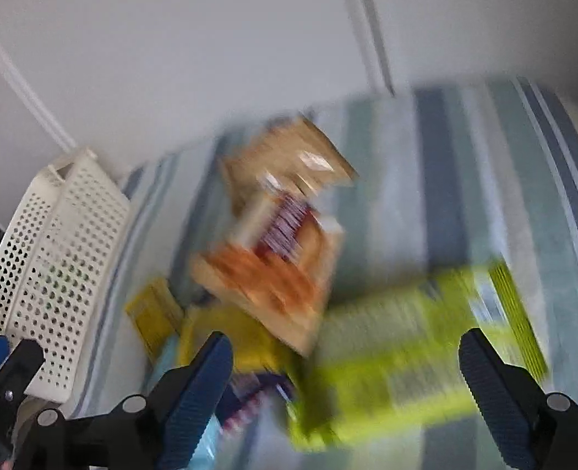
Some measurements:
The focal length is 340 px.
The camera is separated from pixel (404, 170) by 0.271 meters.
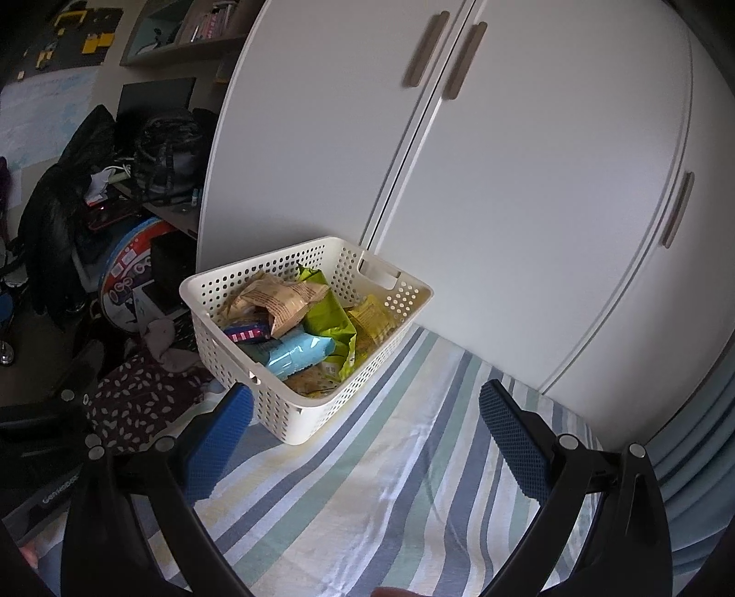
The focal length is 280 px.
The camera is separated from pixel (426, 515) by 0.231 meters.
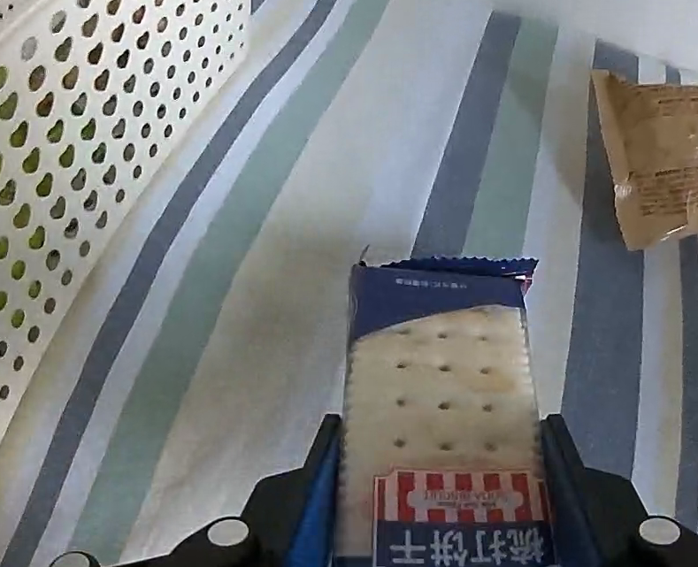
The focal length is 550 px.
The camera is separated from pixel (132, 453) by 0.155 meters.
